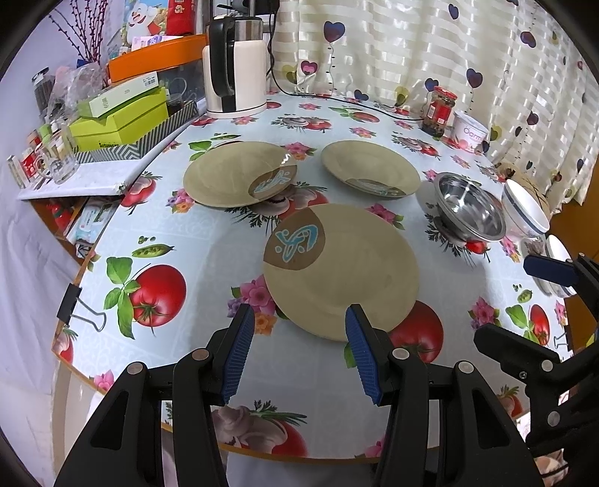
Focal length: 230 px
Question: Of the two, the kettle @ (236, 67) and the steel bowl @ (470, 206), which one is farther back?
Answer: The kettle

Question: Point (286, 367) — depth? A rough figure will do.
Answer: 163 millimetres

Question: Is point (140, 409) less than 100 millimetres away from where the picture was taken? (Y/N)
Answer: Y

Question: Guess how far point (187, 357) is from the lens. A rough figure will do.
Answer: 72 millimetres

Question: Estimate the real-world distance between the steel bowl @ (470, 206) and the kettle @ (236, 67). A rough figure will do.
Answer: 485 millimetres

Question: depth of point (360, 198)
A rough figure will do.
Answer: 282 millimetres

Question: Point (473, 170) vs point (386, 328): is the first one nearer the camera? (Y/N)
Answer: N

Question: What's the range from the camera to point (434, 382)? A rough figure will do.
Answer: 63 millimetres

